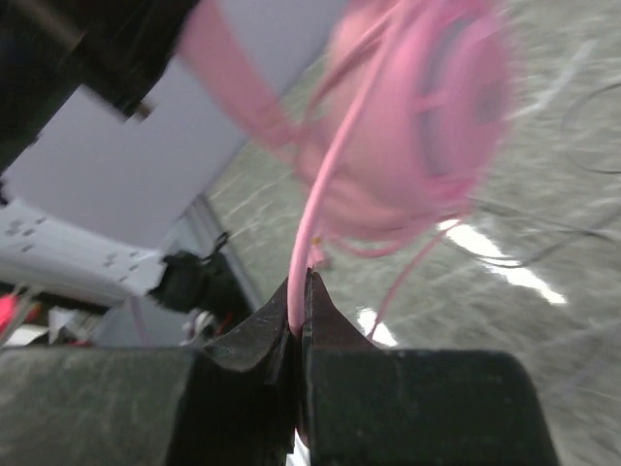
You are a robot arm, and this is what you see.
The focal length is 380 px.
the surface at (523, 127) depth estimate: 0.452m
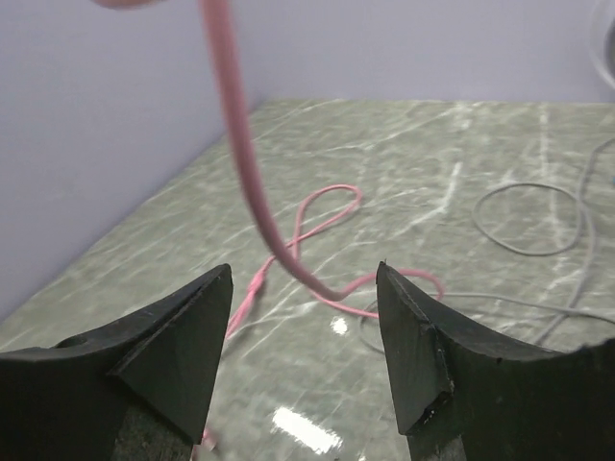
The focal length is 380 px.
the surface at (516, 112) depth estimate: 0.547m
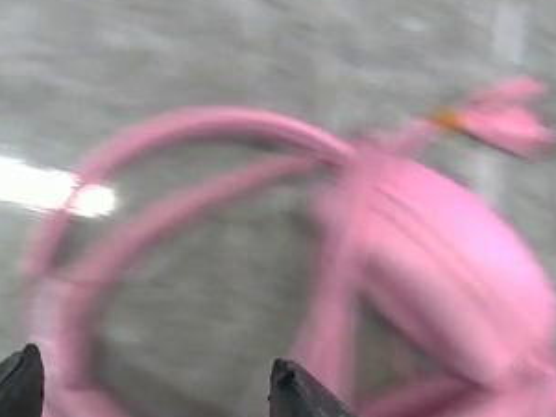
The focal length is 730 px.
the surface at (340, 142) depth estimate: 0.353m
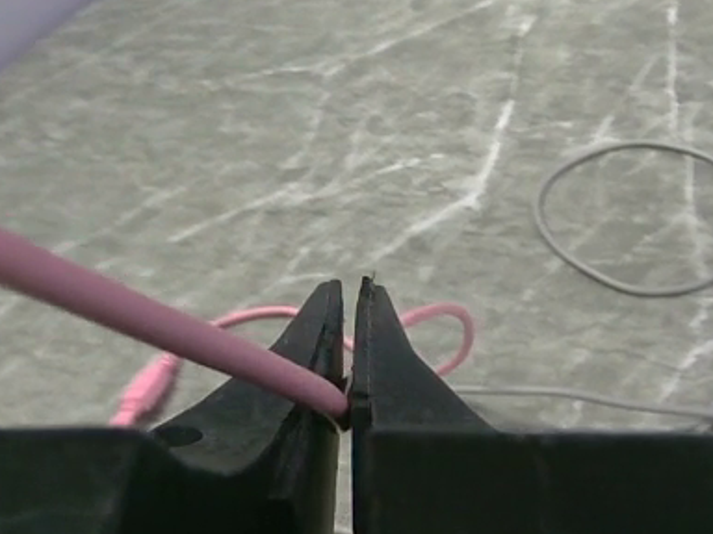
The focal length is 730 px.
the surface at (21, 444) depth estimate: 0.035m
